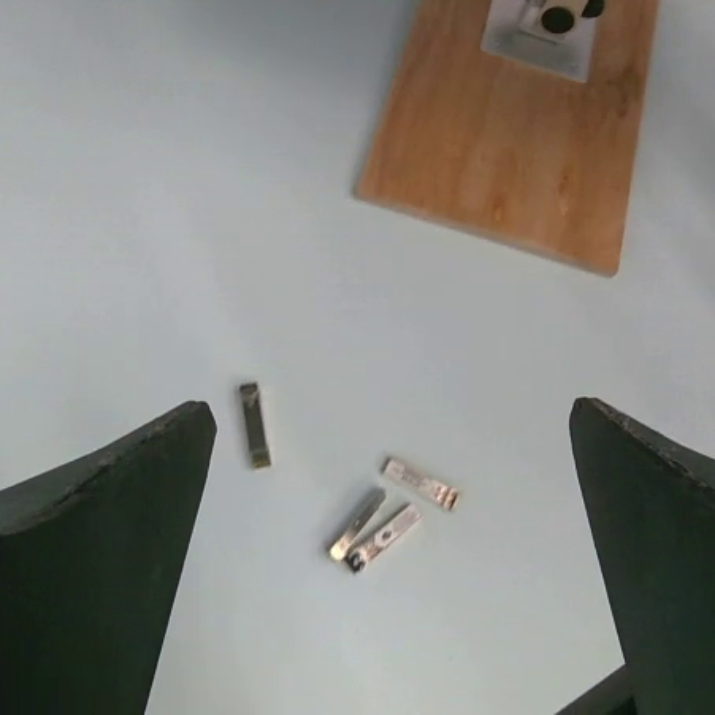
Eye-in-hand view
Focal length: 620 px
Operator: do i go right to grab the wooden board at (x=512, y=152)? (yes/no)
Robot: Yes.
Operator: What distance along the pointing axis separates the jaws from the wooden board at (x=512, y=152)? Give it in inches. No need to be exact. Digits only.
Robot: 14
